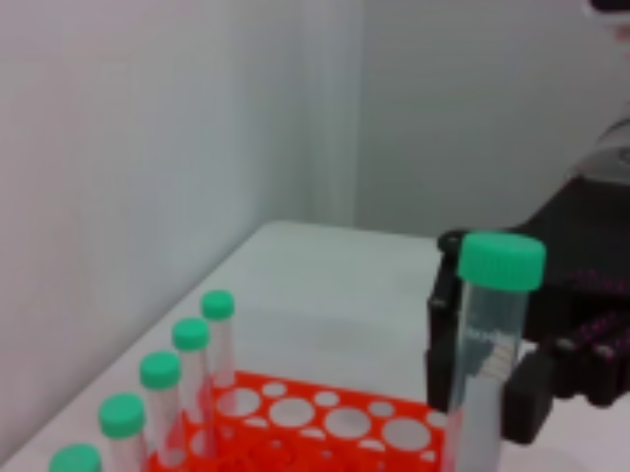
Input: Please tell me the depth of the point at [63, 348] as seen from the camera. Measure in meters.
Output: Maybe 0.459m.
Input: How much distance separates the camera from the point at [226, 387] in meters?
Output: Roughly 0.390m.
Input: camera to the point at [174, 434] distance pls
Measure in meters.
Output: It's 0.327m away.
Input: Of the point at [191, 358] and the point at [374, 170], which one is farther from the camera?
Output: It's the point at [374, 170].
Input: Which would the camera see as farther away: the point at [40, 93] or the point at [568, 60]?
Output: The point at [568, 60] is further.
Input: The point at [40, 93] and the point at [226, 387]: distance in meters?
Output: 0.229m or so.
